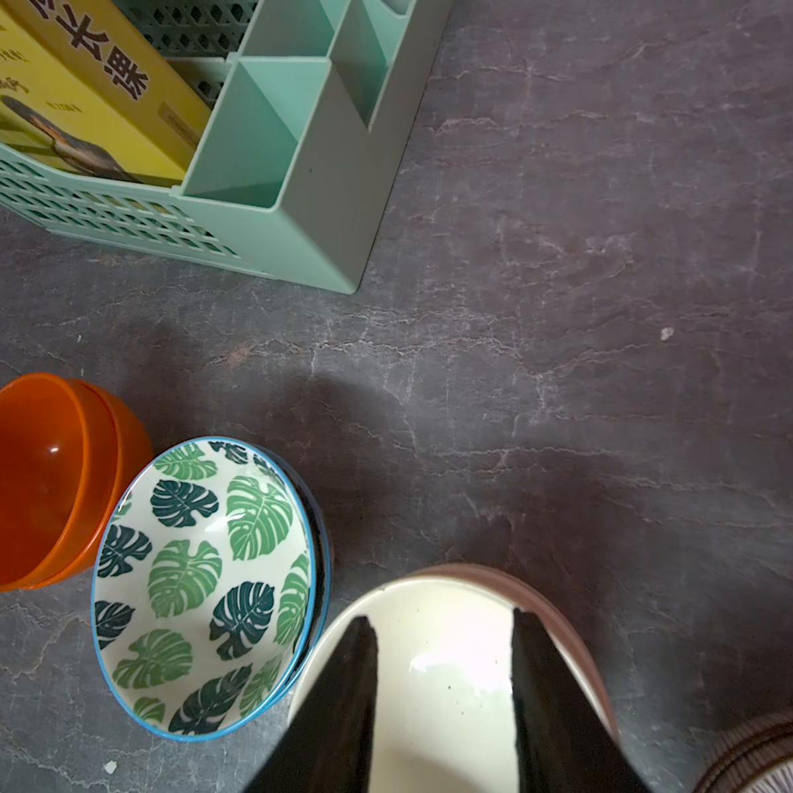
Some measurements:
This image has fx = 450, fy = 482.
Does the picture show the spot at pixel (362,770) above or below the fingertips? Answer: below
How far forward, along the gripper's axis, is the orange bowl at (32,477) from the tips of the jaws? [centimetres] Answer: 16.4 centimetres
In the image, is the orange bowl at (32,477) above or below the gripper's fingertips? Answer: above
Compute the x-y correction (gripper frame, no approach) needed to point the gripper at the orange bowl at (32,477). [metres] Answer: left by 0.258 metres, then down by 0.086 metres
